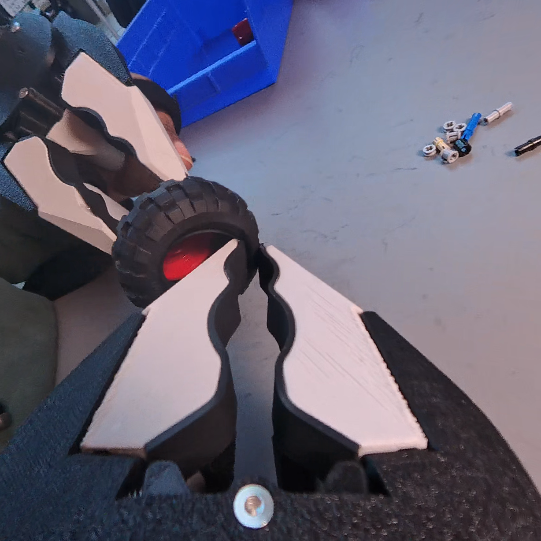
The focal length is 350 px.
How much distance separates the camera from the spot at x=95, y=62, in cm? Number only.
17.1
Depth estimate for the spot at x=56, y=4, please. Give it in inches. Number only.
181.2
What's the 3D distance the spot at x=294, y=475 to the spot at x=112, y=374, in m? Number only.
0.124
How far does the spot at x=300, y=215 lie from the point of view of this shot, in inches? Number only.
10.4
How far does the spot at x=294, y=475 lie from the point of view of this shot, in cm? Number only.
16.4
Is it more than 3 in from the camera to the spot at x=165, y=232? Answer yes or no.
yes
